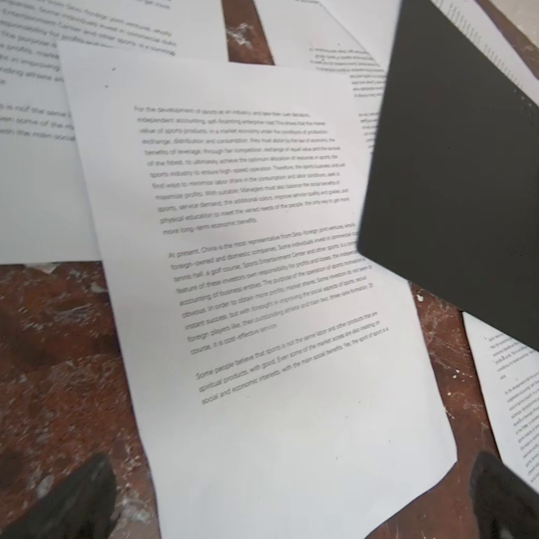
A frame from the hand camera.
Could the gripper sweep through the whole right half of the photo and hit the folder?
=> Yes
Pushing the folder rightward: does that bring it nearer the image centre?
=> No
